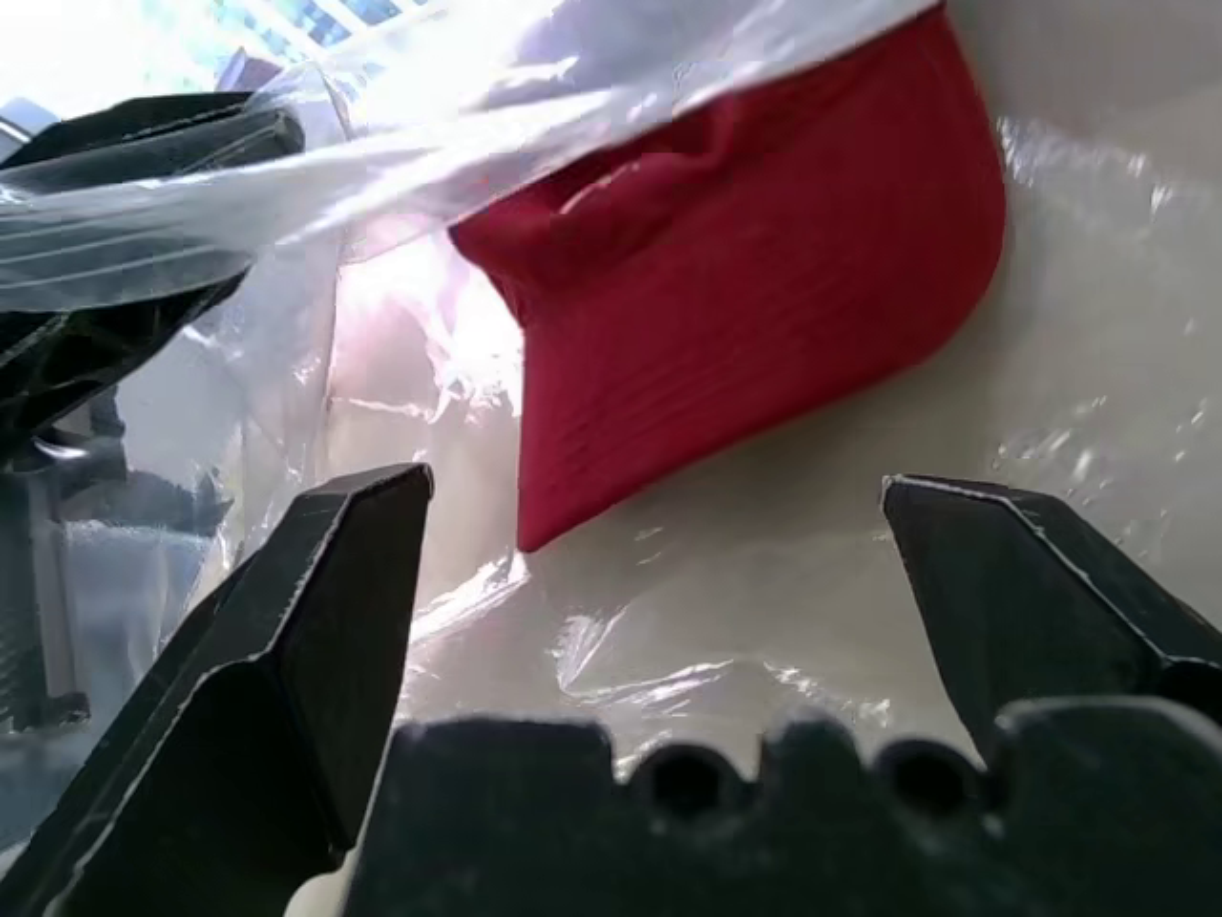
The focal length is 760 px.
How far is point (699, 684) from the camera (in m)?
0.139
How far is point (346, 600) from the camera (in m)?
0.069
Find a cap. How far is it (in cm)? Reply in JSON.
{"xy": [764, 268], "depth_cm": 15.1}
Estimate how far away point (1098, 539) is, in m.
0.070
